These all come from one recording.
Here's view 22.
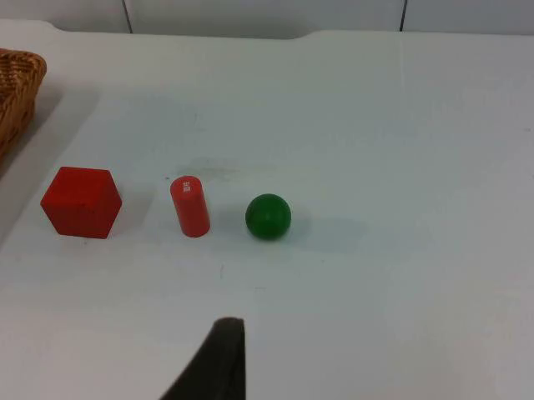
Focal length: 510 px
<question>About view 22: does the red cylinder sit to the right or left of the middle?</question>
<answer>left</answer>
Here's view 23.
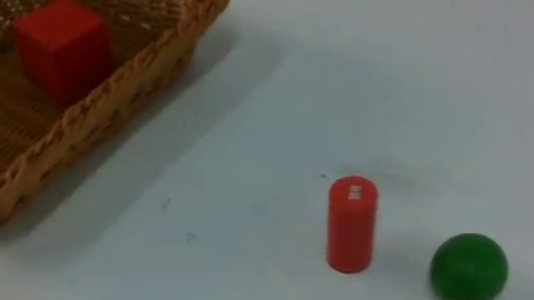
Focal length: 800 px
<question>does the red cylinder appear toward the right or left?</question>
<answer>right</answer>
